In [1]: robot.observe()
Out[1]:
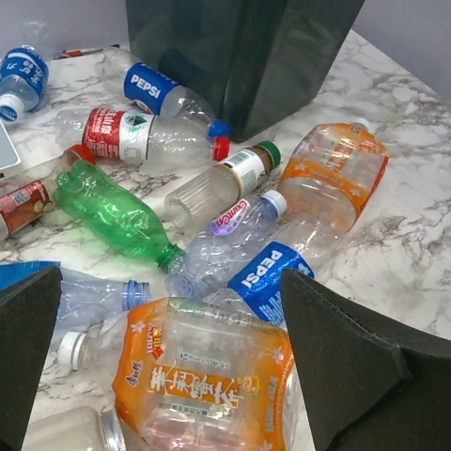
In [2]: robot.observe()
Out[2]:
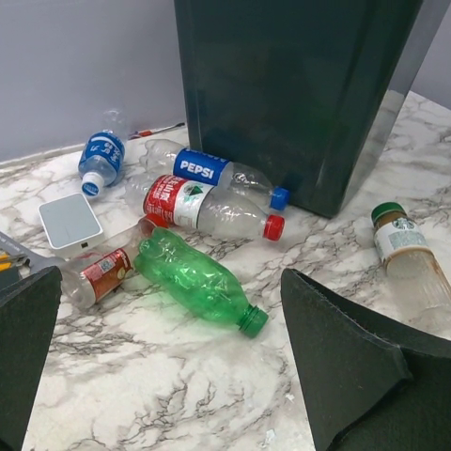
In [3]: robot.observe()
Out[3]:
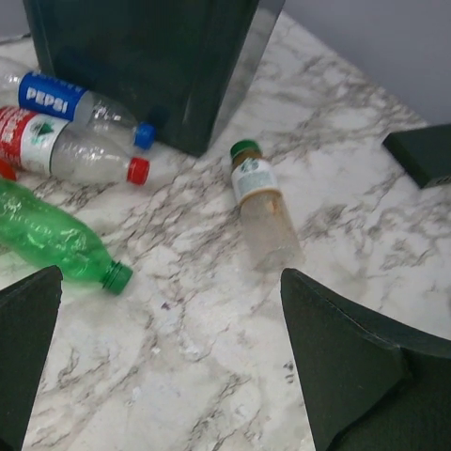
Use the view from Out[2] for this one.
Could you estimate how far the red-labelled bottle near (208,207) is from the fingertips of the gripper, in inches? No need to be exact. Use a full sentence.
The distance separating the red-labelled bottle near (208,207) from the fingertips is 13 inches.
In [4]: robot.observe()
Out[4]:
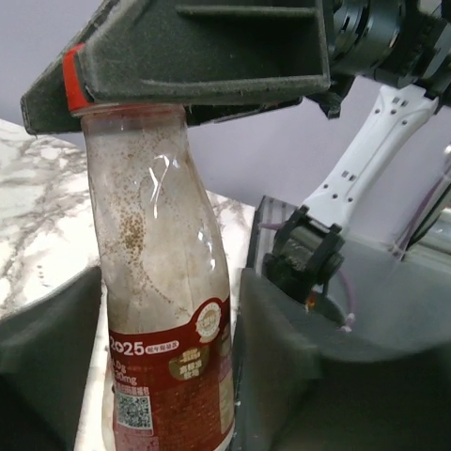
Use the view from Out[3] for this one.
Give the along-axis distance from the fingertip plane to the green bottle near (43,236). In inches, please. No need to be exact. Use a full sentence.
The axial distance from the jaws to the green bottle near (43,236) is 5 inches.
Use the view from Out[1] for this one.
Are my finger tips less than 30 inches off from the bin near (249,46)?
Yes.
